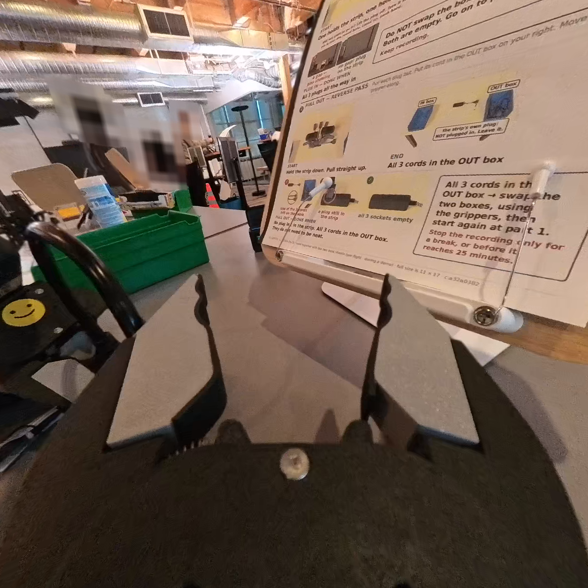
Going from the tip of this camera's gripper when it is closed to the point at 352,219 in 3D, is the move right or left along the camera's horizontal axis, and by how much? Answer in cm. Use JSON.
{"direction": "right", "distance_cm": 5.5}

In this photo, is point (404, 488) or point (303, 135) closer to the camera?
point (404, 488)

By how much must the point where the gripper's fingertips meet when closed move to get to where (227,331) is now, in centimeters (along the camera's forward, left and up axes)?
(17.3, 8.8, -6.4)

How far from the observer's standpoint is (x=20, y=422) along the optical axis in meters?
0.252

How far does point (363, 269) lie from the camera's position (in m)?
0.212

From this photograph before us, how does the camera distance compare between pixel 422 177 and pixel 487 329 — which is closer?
pixel 487 329

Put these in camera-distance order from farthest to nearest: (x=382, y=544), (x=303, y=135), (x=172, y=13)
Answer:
(x=172, y=13) → (x=303, y=135) → (x=382, y=544)

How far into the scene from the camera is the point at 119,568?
38 mm

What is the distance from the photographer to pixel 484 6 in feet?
0.547

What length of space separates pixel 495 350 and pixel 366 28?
0.324 meters

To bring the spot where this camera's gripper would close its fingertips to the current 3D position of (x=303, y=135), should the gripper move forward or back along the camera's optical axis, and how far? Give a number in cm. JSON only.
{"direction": "forward", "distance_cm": 12.8}

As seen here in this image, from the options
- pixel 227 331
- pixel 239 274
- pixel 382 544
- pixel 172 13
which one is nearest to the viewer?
pixel 382 544

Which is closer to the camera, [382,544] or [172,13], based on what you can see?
[382,544]

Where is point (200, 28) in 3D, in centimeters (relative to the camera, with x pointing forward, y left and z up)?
(391.5, 149.0, 421.6)

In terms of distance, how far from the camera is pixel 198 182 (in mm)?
2953

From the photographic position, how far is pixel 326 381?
0.233 metres

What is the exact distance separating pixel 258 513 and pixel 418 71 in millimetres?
282

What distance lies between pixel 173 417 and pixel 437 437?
6.4 cm

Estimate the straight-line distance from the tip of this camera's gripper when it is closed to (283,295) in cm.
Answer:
23.1

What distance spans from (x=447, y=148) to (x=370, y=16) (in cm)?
16.8

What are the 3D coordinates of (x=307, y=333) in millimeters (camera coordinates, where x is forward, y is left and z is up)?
(297, -16, -47)

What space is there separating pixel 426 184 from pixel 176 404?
211 millimetres

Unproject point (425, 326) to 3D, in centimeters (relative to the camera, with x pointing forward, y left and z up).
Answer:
(9.2, -4.9, -1.2)

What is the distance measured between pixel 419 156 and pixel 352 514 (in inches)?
8.84

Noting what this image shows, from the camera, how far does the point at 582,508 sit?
134 millimetres

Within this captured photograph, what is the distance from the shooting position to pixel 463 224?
0.168m

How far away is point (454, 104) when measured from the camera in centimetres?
17.6
